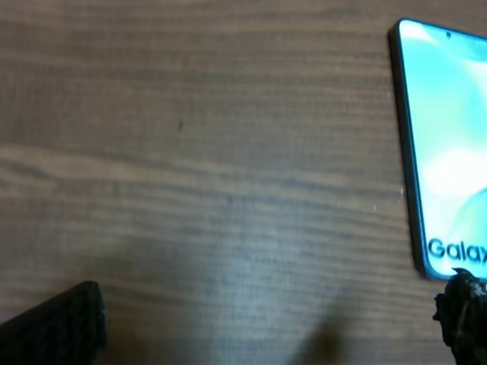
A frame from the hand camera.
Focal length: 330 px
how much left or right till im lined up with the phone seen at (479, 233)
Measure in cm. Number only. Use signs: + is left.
-10.5
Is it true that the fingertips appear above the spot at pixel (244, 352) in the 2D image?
yes
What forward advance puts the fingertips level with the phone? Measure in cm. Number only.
6.2
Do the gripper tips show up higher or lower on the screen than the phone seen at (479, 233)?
lower
